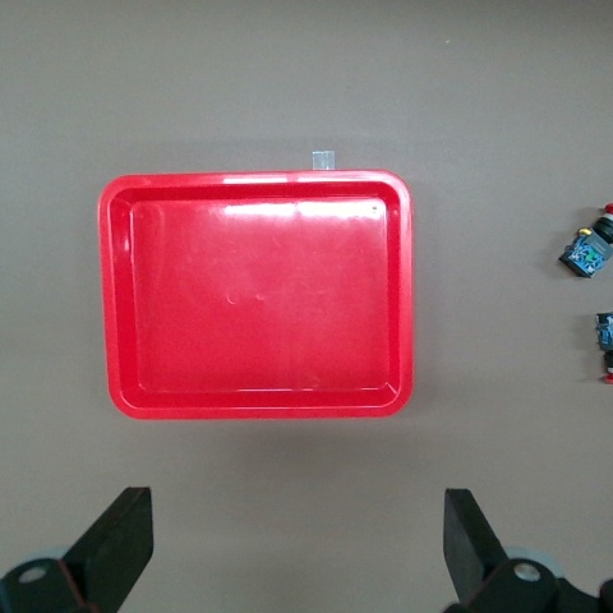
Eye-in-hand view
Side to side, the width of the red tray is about 33.0 cm.
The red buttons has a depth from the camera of 52.0 cm.
